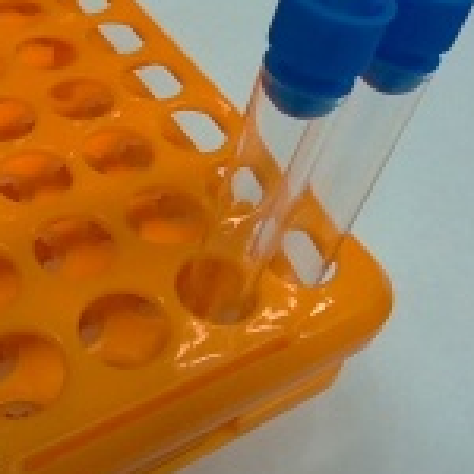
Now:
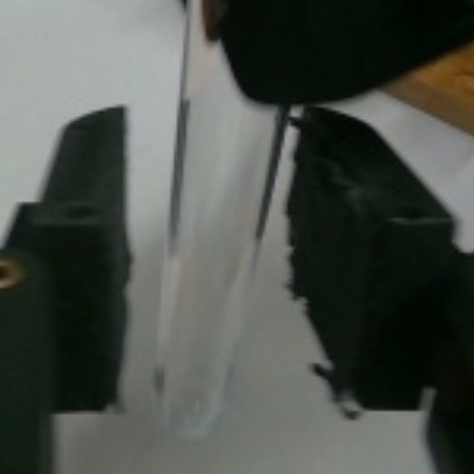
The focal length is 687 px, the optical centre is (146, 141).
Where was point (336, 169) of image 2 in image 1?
on the gripper
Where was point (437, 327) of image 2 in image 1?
out of view
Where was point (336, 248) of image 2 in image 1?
on the gripper
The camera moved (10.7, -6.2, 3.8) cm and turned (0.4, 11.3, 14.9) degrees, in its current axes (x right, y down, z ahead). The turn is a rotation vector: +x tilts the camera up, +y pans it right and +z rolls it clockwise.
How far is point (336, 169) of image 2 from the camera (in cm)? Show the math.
Same point in image 1: it moves with the camera, so can't triangulate
Depth by eye ≈ 8.0 cm
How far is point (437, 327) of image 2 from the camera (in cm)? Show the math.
Same point in image 1: out of view, so can't triangulate
Depth by eye ≈ 7.5 cm
